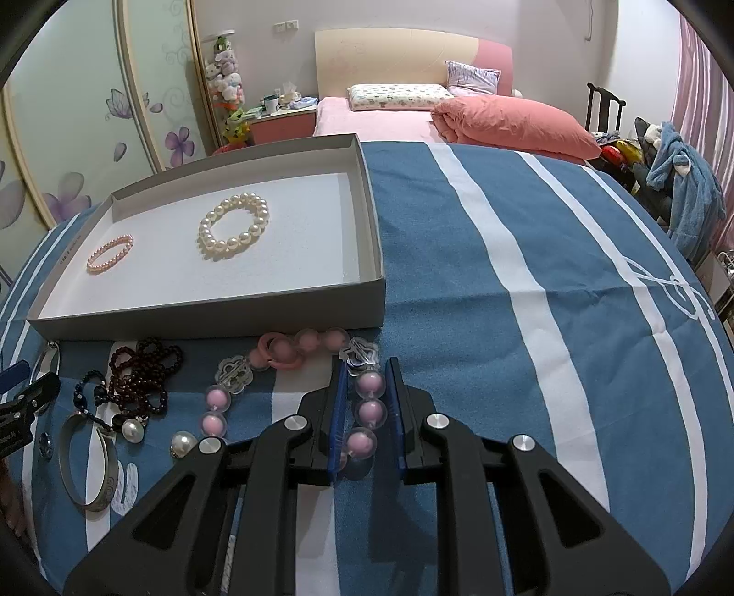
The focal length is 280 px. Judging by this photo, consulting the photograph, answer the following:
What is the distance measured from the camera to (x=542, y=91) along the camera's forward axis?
160.6 centimetres

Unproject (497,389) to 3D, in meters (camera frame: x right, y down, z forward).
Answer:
(0.063, 0.044, 0.121)

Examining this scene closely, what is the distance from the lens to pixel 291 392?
0.406 feet

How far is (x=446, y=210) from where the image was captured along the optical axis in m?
0.214

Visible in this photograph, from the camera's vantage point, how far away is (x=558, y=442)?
0.100 m

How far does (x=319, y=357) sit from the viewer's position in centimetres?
13.5

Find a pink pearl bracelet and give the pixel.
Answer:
(109, 253)

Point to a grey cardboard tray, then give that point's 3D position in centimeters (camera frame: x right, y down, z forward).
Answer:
(219,317), at (-7.1, 0.9, 12.3)

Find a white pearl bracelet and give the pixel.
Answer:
[235,225]

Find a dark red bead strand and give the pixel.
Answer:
(141,376)

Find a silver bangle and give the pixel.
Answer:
(86,463)

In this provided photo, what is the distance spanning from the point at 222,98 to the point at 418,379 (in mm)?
2211

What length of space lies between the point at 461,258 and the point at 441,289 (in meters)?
0.032

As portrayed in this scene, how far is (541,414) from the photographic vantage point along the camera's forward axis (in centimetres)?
11.0

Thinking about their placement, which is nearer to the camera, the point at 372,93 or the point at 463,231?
the point at 463,231

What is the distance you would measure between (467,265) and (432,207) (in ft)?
0.223

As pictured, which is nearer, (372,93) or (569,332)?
(569,332)

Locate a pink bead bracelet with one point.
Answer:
[369, 413]

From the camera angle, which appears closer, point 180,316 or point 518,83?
point 180,316

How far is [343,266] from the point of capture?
0.571 feet

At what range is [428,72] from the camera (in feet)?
5.020

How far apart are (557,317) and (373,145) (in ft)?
0.906

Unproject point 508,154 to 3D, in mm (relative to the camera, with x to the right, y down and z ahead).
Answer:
(188, -189, 307)
